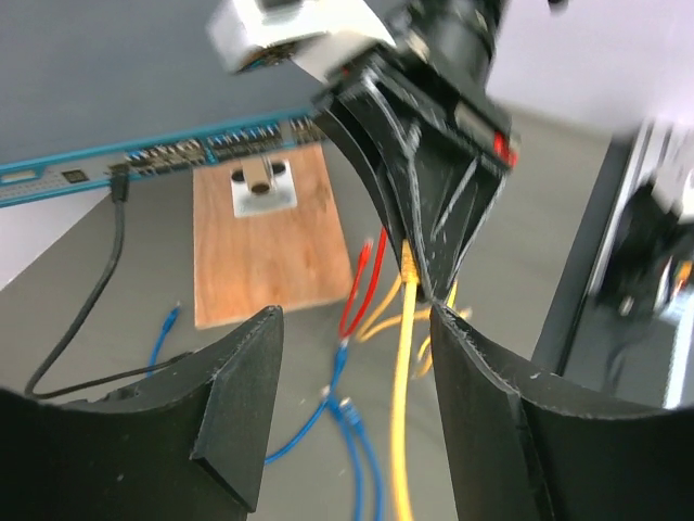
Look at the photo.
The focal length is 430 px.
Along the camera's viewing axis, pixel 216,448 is 3.2 in out.
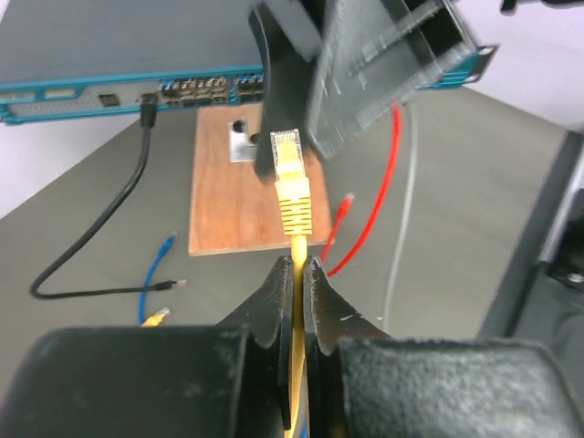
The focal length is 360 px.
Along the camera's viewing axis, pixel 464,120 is 28.0 in out.
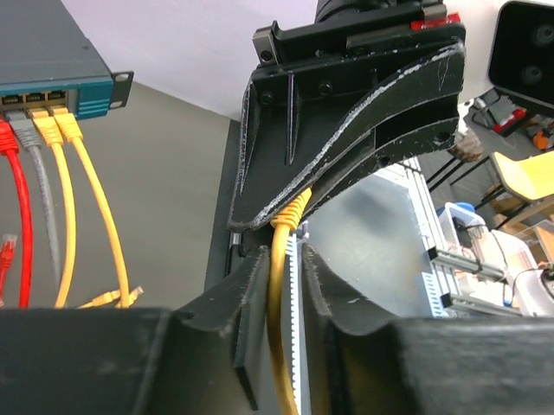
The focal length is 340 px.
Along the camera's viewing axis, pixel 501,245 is 63.4 in out.
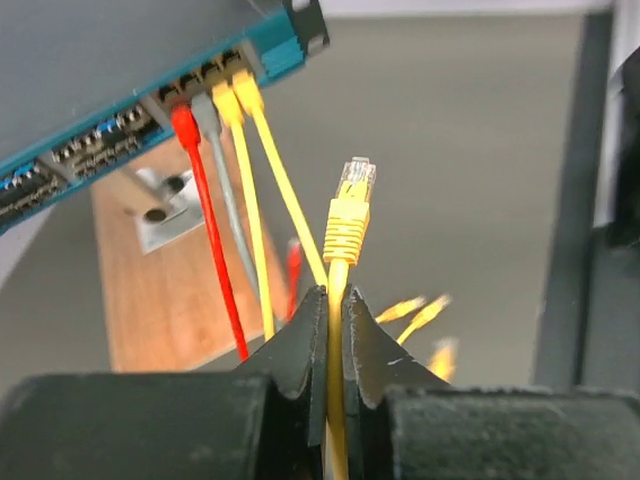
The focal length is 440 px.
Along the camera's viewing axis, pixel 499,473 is 1.1 in out.
